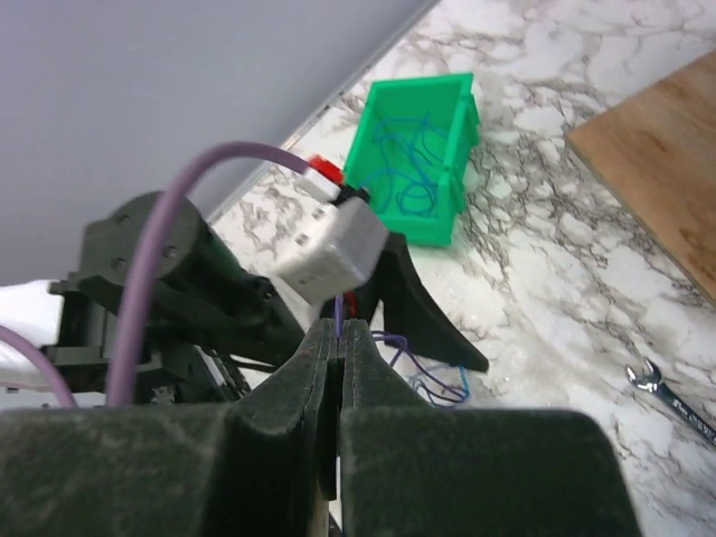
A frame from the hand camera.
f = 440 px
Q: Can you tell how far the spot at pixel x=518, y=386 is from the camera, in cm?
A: Roughly 39.8 cm from the viewpoint.
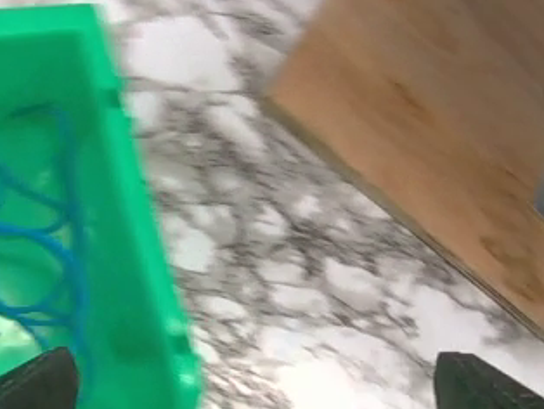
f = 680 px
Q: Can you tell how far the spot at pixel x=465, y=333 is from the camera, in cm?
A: Roughly 38.7 cm from the viewpoint.
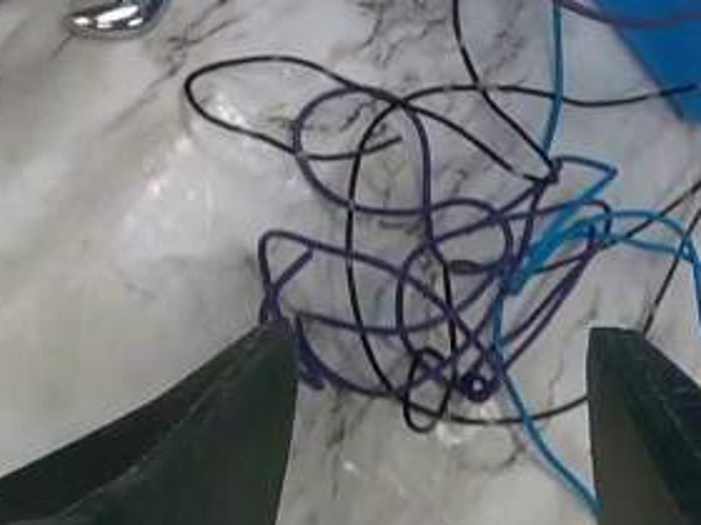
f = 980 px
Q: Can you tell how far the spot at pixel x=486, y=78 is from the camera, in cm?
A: Roughly 25.2 cm from the viewpoint.
